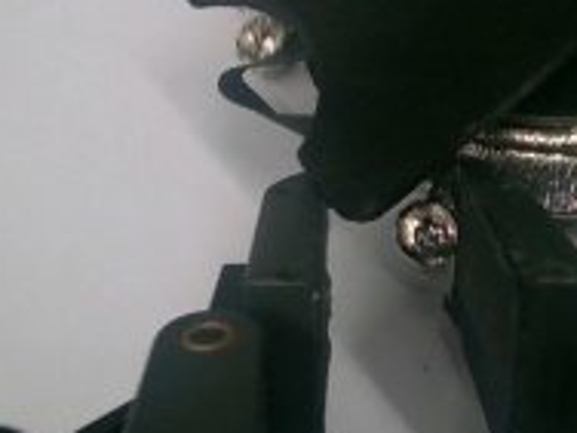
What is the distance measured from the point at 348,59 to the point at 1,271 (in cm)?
9.7

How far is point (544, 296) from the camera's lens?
0.068m

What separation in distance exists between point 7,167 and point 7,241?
0.019m

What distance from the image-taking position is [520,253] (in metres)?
0.073

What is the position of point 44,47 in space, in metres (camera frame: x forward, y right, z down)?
(0.173, -0.062, -0.043)

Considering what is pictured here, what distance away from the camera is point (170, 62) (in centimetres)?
15.7

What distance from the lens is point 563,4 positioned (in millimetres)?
104

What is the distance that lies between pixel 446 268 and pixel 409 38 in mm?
45

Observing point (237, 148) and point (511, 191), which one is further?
point (237, 148)

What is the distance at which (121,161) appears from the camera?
0.496 ft

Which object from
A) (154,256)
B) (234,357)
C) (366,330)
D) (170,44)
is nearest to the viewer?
(234,357)

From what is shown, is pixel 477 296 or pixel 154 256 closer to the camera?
pixel 477 296

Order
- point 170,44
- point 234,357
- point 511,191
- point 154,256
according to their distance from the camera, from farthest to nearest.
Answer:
point 170,44, point 154,256, point 511,191, point 234,357

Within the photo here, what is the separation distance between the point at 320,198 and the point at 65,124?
91mm

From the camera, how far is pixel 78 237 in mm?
147

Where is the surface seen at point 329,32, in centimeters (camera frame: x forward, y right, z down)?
(9.4, 0.6, -2.6)

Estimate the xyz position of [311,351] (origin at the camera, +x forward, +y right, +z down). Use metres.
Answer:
(0.075, 0.003, 0.015)

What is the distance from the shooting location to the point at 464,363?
11.1 centimetres

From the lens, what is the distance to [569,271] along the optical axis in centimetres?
6.9

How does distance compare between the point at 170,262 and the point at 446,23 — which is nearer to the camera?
the point at 446,23

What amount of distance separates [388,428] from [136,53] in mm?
104

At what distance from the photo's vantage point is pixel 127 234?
143mm
